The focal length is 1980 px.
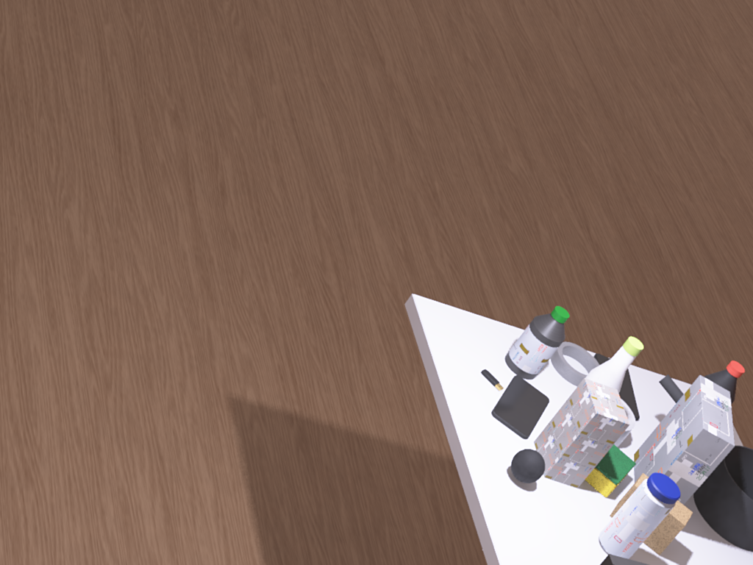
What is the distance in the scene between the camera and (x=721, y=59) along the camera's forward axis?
24.388 ft

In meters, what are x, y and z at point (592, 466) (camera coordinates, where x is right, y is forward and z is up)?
(0.361, 3.311, -0.308)

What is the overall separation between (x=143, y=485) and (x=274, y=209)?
121.2 cm

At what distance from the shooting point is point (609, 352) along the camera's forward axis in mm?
5237

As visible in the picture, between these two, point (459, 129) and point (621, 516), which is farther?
point (459, 129)

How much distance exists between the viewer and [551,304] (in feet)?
17.281

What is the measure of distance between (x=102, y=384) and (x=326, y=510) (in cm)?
52.8

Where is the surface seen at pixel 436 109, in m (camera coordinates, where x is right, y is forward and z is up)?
(0.175, 5.799, 0.507)

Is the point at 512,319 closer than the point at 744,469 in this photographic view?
No

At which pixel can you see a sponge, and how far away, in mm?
(610,471), 3361 mm

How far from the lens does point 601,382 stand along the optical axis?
3345mm

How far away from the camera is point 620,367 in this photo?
3336mm

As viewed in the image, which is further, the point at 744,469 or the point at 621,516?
the point at 744,469

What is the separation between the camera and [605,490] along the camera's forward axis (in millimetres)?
3358

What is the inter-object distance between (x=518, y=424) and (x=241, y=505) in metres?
0.790

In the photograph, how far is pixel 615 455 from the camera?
3.410m

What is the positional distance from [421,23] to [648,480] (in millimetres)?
3247

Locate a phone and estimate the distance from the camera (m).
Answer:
[520, 407], 3.426 m

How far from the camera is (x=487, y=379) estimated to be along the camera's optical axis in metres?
3.449
